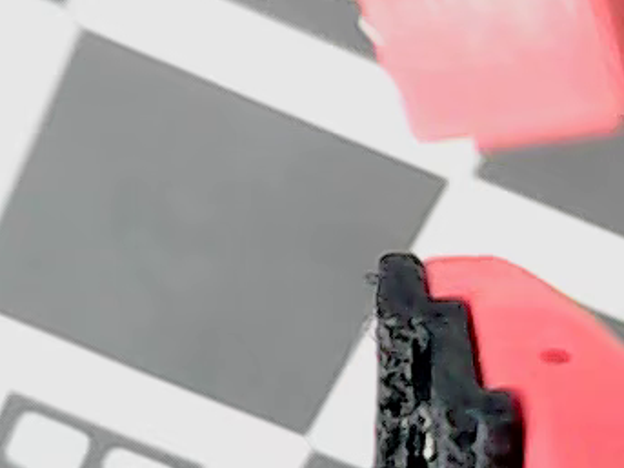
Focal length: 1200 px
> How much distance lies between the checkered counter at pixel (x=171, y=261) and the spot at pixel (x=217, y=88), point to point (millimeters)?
33 mm
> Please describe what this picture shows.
The picture is a close view of a grey and white checkered surface, with a pinkish-red block-like object at the upper right and a black, stepped piece in front of a rounded red shape at the lower right.
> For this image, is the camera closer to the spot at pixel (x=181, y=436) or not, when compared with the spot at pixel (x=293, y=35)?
no
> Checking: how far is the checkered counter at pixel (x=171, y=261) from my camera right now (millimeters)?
208 mm
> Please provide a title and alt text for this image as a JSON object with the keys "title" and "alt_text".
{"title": "Close View of a Checkered Surface", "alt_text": "A grey and white checkered surface with pinkish-red objects on the right and a black stepped piece at the lower edge."}
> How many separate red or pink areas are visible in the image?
Two separate red or pink areas are visible.
